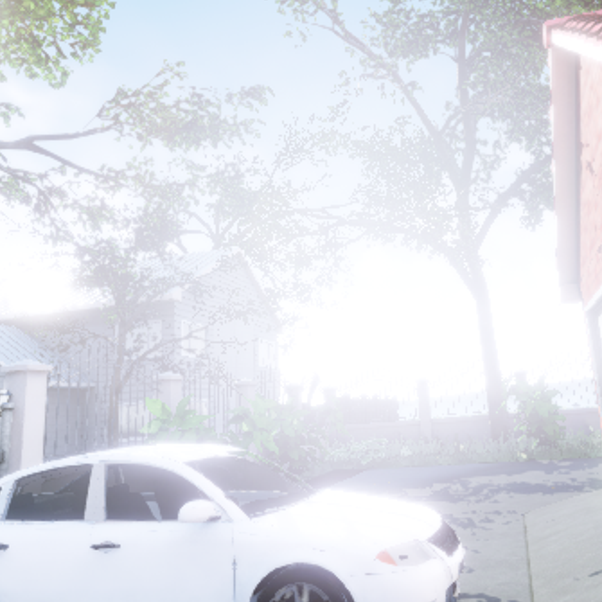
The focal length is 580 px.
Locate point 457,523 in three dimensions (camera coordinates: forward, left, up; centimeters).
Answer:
(796, -224, -311)

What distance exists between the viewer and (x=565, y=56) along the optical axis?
6478mm

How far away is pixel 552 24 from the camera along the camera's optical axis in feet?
20.5

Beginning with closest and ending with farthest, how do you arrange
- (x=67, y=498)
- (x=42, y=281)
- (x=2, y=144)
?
1. (x=67, y=498)
2. (x=2, y=144)
3. (x=42, y=281)

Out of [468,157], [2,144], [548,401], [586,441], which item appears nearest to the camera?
[2,144]

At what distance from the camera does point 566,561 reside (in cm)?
519

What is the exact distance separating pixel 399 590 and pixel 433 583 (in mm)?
271

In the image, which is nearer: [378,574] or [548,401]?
[378,574]

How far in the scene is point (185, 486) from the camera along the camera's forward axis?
575cm

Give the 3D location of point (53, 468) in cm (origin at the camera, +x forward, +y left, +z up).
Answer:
(491, 189, -130)

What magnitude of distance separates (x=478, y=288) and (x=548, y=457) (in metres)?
5.85

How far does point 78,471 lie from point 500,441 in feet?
39.9

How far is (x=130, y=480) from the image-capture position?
33.0 ft

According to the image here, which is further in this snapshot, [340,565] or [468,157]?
[468,157]

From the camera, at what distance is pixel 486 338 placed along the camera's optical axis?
1802cm

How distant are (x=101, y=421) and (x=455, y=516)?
1752cm

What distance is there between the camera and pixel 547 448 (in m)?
16.1

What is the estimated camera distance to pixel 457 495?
34.4ft

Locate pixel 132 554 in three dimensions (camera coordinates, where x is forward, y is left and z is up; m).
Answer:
(4.29, 1.12, -1.75)

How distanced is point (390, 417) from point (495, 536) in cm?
2333

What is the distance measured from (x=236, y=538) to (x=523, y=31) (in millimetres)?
19377

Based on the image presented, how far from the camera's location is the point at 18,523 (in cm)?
475
